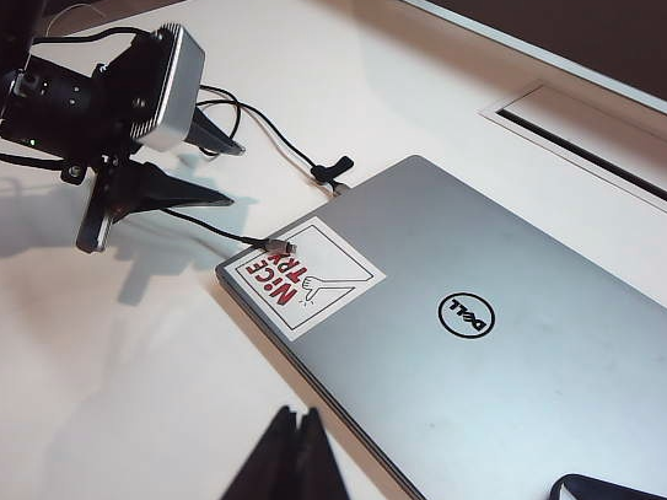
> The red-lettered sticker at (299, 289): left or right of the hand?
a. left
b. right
a
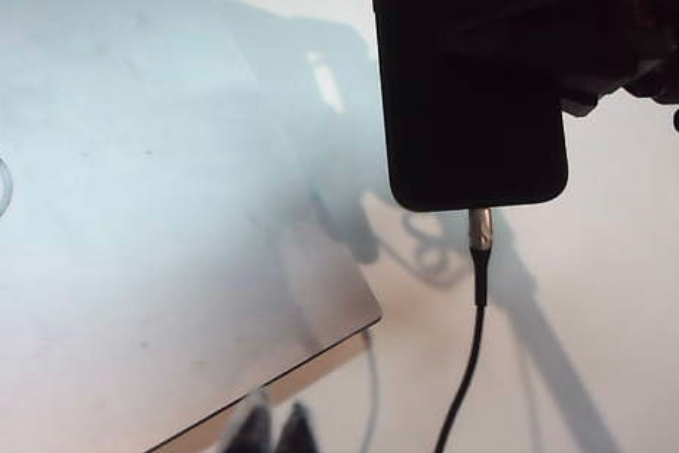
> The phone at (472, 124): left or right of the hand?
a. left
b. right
b
